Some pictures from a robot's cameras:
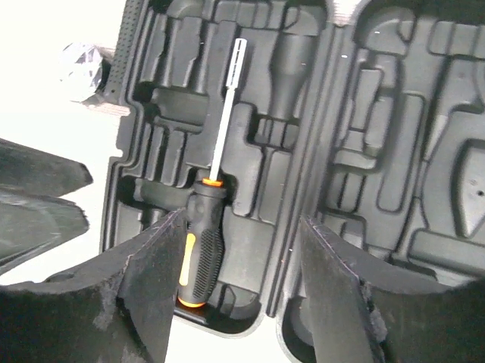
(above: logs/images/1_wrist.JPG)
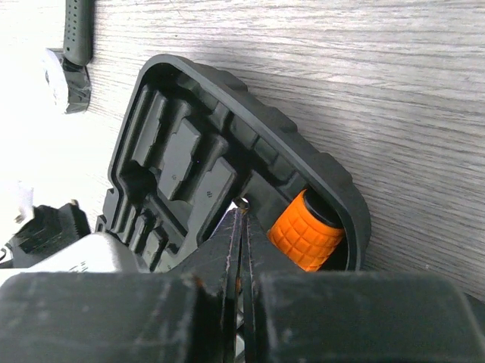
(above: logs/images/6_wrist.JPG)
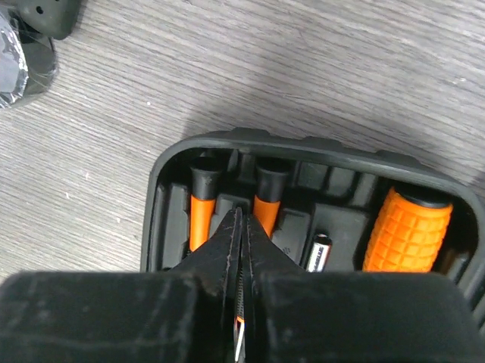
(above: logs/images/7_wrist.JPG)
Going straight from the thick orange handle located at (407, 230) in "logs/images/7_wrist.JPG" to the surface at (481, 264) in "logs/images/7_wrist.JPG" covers 0.036 metres.
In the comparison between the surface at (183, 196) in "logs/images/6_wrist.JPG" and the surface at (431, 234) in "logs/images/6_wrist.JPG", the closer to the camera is the surface at (431, 234) in "logs/images/6_wrist.JPG".
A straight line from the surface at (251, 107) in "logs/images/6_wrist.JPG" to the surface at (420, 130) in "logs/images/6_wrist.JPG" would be 0.065 metres long.
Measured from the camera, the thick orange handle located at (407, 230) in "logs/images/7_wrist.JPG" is 0.128 metres away.
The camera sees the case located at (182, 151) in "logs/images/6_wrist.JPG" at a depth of 0.163 metres.
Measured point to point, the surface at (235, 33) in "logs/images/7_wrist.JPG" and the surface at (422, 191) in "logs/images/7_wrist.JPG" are 0.103 metres apart.
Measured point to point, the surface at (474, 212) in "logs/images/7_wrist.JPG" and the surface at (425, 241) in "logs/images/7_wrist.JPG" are 0.021 metres apart.
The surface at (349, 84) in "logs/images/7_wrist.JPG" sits 0.142 metres from the camera.
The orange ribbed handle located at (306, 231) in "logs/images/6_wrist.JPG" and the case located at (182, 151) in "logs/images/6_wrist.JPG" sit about 0.076 metres from each other.
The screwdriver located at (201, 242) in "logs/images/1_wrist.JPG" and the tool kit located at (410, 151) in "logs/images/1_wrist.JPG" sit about 0.154 metres from each other.
